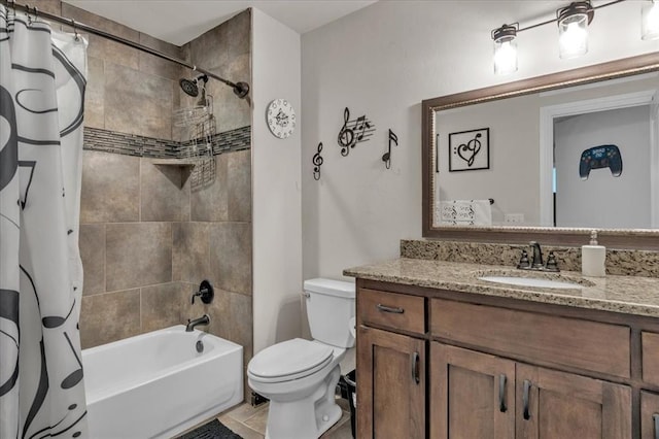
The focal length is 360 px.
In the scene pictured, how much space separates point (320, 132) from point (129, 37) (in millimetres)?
1476

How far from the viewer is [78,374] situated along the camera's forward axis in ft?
3.76

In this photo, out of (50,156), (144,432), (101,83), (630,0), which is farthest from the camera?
(101,83)

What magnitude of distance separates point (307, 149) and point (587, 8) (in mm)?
1632

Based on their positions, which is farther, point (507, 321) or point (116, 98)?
point (116, 98)

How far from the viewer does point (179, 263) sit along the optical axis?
275 centimetres

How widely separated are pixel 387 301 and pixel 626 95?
1.26 metres

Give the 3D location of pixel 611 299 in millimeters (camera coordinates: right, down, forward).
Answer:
(790, 224, 1010)

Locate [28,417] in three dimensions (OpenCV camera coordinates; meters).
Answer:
(-0.91, 0.60, 1.08)

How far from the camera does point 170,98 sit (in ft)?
8.96

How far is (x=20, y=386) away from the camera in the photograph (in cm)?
109

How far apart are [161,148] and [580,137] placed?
8.53 ft

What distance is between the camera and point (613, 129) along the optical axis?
1.46m

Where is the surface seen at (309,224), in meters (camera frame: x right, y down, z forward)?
(-0.14, 0.03, 2.51)

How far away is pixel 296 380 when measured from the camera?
1.73 metres

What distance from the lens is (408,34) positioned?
2014mm

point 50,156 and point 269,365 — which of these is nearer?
point 50,156

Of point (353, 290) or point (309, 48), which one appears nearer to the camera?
point (353, 290)

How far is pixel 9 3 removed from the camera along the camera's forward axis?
1160 mm

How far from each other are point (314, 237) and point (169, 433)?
1.39 m

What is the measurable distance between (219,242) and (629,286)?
7.08 ft

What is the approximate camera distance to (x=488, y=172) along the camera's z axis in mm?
1746

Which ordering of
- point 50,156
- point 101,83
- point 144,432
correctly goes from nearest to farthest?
point 50,156 < point 144,432 < point 101,83
